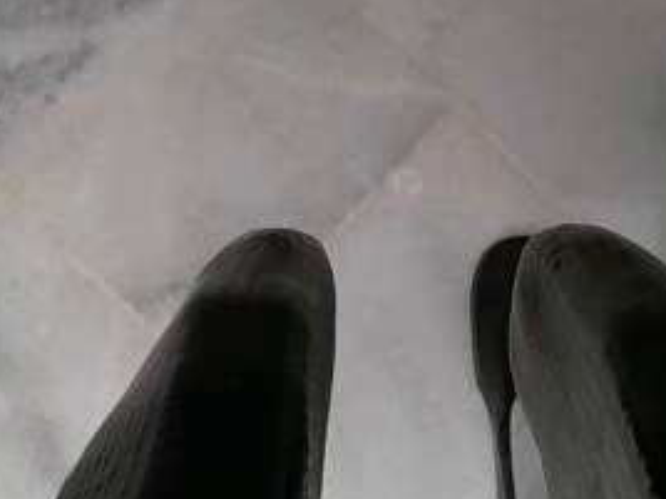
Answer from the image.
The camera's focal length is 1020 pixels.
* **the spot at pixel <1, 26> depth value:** 67.2 cm
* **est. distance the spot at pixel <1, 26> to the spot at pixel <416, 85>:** 28.1 cm
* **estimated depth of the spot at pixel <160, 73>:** 66.0 cm
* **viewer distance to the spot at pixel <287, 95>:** 65.1 cm
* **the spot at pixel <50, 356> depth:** 67.6 cm
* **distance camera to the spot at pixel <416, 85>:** 64.1 cm
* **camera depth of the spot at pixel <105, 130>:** 66.6 cm
